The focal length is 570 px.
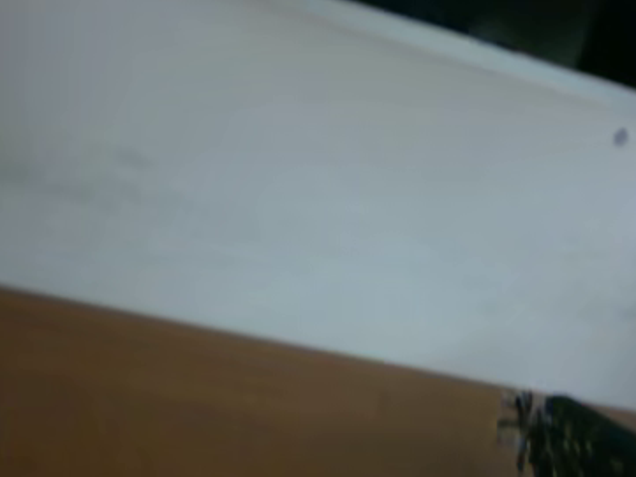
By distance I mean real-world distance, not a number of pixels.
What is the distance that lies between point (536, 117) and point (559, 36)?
0.11 metres

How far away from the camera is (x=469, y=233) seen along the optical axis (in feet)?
2.24

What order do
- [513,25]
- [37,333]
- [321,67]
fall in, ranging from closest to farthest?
1. [37,333]
2. [321,67]
3. [513,25]

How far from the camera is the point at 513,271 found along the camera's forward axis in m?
0.71

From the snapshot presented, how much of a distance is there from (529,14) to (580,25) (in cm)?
6.6

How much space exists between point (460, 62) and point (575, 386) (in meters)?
0.45

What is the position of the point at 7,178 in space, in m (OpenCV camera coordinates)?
(-0.321, -0.062, 0.565)

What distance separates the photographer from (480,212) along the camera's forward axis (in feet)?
2.23

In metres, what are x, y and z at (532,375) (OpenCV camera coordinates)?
(0.274, 0.175, 0.762)

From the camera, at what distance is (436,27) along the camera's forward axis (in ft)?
2.12

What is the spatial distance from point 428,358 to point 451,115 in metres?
0.30

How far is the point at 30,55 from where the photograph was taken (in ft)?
1.75

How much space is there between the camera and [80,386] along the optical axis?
0.48 meters

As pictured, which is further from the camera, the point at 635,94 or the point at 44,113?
the point at 635,94

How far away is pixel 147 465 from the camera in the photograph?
416 mm

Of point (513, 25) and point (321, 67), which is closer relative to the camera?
point (321, 67)

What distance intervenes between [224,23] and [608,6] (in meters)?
0.45

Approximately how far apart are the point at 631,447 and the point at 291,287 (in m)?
0.59

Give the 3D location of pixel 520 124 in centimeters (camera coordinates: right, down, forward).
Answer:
(22.6, -12.9, 65.5)

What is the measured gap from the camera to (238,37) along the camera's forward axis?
56.8 cm

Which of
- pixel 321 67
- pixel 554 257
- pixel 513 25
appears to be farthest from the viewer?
pixel 554 257

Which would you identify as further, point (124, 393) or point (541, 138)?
point (541, 138)

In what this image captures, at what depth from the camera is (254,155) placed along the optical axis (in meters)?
0.61
